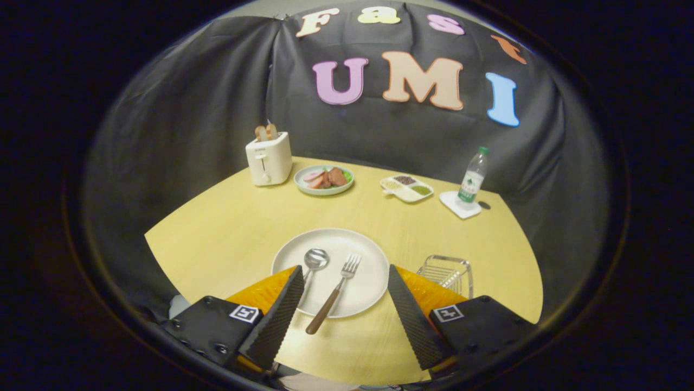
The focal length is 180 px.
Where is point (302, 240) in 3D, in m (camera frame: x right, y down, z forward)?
(-0.095, 0.086, 0.334)

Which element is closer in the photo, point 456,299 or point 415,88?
point 456,299

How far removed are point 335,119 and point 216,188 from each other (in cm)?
66.5

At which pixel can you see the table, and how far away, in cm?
(217, 227), 37.4 cm

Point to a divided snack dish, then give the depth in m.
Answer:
(406, 188), 0.564 m

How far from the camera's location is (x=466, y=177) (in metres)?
0.46

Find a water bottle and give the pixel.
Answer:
(473, 176)

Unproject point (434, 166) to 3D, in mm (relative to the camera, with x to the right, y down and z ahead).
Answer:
(401, -196, 767)

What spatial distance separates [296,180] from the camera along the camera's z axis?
58.3 cm

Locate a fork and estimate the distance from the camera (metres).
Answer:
(334, 292), 0.239 metres

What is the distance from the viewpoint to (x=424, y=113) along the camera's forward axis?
0.64 meters

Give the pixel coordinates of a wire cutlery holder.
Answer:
(445,270)

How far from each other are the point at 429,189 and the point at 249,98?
3.669ft

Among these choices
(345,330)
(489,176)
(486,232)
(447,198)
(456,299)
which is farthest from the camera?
(489,176)

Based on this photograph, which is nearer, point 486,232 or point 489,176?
point 486,232

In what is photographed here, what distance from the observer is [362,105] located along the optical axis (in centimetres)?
71.1

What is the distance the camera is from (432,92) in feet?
1.84

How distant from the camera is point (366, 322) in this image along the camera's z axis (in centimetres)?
20.6

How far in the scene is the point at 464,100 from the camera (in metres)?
0.52

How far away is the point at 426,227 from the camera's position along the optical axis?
0.40m

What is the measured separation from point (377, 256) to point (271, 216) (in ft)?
0.94

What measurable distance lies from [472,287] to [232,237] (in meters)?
0.53

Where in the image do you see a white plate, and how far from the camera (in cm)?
(355, 244), 34.6 cm
